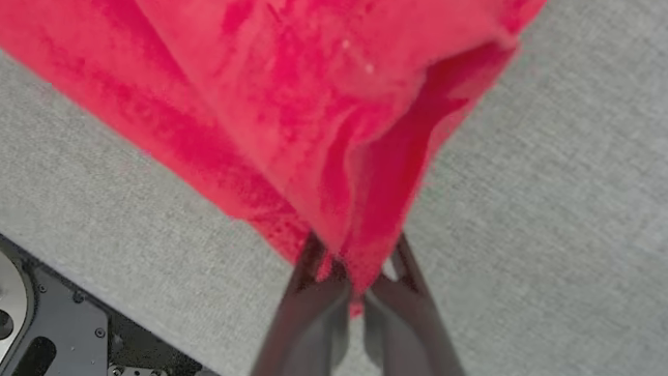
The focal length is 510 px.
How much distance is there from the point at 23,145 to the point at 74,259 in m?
0.042

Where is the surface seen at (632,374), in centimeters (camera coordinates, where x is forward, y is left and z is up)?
(16.1, -9.6, -6.0)

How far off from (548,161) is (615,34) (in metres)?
0.039

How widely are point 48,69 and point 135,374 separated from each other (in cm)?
30.4

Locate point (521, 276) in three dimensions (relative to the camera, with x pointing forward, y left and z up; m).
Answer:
(0.158, -0.058, -0.027)

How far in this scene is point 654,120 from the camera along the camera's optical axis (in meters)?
0.144

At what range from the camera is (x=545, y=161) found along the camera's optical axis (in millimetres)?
149

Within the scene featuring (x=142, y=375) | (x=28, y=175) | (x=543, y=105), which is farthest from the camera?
(x=142, y=375)

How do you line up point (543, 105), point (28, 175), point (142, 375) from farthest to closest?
point (142, 375)
point (28, 175)
point (543, 105)

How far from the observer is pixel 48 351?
0.426m

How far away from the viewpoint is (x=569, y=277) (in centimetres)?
15.6

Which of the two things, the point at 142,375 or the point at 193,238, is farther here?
the point at 142,375

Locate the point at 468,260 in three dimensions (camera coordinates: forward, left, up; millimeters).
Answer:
(158, -42, -22)

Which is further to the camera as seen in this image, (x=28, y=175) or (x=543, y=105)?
(x=28, y=175)

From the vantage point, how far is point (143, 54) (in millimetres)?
151

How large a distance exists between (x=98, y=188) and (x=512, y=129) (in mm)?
133

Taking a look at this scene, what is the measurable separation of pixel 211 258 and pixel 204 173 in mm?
31

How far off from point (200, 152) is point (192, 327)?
6.4 centimetres

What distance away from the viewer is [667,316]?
155mm

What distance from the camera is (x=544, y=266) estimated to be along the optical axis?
15.6 cm

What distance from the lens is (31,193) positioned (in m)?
0.175

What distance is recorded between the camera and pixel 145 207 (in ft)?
0.556
